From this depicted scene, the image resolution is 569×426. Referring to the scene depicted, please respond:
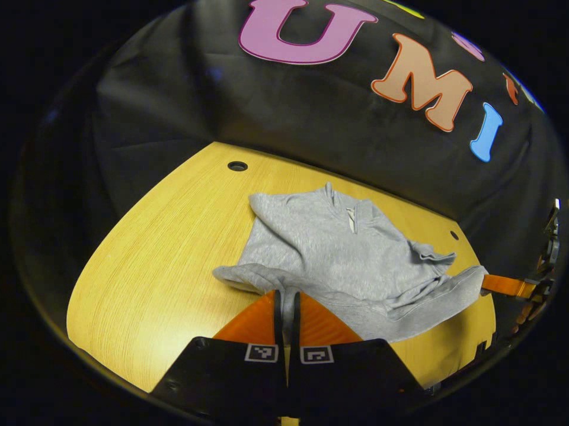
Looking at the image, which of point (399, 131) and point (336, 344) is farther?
point (399, 131)

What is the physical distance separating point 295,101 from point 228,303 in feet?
1.561

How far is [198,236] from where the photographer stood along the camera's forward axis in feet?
0.936

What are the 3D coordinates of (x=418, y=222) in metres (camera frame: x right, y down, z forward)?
(0.443, 0.033, 0.518)

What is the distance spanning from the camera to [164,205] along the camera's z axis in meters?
0.317

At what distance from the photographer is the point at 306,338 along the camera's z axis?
0.253 feet

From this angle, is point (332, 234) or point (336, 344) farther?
point (332, 234)

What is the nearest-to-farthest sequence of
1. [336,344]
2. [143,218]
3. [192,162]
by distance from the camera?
1. [336,344]
2. [143,218]
3. [192,162]

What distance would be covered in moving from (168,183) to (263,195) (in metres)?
0.233

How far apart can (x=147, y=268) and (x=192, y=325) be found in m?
0.116

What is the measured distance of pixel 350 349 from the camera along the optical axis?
5.9cm

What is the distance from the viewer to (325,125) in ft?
1.415

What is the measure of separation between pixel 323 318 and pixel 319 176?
0.491m

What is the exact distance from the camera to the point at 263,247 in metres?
0.264

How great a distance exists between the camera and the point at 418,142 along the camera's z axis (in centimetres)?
39.5

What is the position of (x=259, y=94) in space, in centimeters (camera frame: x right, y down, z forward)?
(-6.2, -31.7, 36.5)

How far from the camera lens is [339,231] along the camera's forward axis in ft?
1.133

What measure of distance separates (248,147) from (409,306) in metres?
0.591

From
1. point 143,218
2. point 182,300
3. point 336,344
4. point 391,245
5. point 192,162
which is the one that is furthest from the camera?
point 192,162

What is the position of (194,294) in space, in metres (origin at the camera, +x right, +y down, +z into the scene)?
(-0.121, 0.124, 0.212)

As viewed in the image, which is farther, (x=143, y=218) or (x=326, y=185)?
(x=326, y=185)

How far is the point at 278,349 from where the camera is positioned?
0.062 m

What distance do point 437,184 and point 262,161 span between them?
0.567 m
